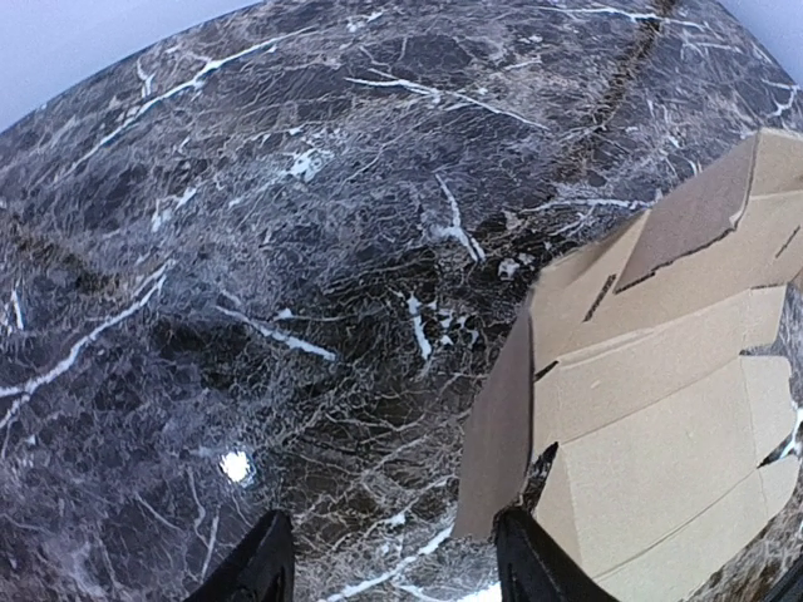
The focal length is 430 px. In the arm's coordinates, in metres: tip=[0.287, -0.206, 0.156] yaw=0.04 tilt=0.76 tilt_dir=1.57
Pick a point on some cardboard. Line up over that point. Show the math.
Cardboard: at (631, 375)
Going straight down, the gripper lands at: (389, 486)
Error right in the picture ≈ 0.147 m
Error up in the picture ≈ 0.055 m
Picture right, in the arm's axes = (cos(yaw), sin(yaw)) = (cos(0.04), sin(0.04)) = (0.999, 0.040)
Picture up, in the arm's axes = (-sin(yaw), cos(yaw)) = (-0.040, 0.999)
Move = error right * picture right + error up * picture up = 0.147 * (0.999, 0.040) + 0.055 * (-0.040, 0.999) = (0.145, 0.061) m
New position = tip + move = (0.287, -0.206) + (0.145, 0.061) = (0.432, -0.145) m
Length of the move = sqrt(0.145^2 + 0.061^2) = 0.157 m
Lined up already (within 0.02 m)? 0.157 >= 0.02, so no
